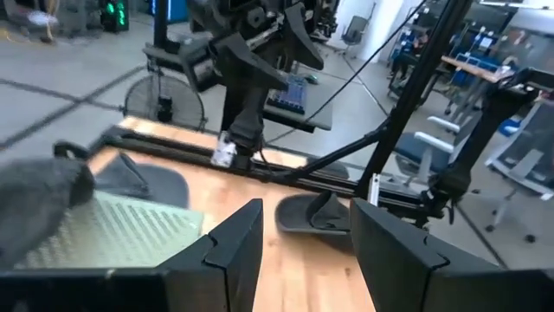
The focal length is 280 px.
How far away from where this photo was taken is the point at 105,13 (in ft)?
13.617

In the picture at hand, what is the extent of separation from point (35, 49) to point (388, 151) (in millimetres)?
4124

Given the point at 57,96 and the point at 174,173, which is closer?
the point at 174,173

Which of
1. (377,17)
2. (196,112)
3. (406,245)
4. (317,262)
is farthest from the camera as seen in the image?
(377,17)

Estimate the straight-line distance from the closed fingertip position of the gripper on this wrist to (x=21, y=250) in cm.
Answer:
27.7

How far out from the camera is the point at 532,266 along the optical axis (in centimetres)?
212.3

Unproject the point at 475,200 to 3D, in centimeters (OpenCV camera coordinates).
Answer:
(195.6, 41.5, 276.4)

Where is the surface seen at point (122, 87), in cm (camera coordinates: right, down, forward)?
(-168.8, -77.3, 299.7)

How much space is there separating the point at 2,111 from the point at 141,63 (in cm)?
182.5

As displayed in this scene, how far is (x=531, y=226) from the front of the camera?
262.2cm

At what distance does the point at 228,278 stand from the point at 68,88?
11.139ft

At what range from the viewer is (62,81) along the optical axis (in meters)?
2.786

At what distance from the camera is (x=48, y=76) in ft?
9.096

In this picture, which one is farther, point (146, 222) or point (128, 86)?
point (128, 86)

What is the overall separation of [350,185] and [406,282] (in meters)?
0.822

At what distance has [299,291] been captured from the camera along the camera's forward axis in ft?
1.748

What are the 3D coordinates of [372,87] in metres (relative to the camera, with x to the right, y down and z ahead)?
(1.780, -1.351, 5.330)

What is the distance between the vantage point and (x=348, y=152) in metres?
0.755

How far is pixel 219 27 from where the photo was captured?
1.044 ft

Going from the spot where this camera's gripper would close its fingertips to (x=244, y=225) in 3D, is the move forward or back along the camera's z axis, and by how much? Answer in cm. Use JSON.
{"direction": "back", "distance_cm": 3.0}

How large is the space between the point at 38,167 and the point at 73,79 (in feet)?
10.804

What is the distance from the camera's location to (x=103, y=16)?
13.668 ft

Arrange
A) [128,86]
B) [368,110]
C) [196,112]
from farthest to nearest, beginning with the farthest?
[368,110], [128,86], [196,112]

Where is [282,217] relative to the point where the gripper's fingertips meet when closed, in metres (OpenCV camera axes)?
(-0.002, 0.123, 0.577)

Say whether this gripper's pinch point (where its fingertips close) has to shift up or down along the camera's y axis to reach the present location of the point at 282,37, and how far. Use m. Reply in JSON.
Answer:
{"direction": "up", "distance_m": 0.164}

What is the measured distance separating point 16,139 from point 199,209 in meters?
2.115

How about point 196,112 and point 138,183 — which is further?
point 196,112
